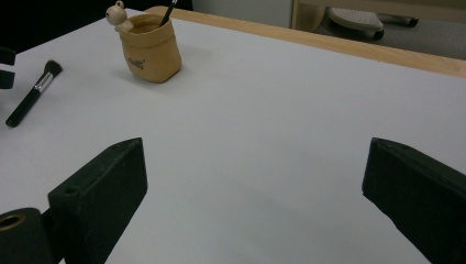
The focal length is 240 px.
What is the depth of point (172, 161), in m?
0.252
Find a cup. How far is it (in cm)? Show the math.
Position in the image: (151, 50)
Opposite edges: (142, 15), (159, 83)
Span in the image = sqrt((159 - 142)**2 + (83 - 15)**2) = 70 px
True span ~ 10.3 cm
Depth = focal length * true span / span in the image = 240 * 10.3 / 70 = 35.3 cm
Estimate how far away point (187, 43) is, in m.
0.448
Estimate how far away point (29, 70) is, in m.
0.423
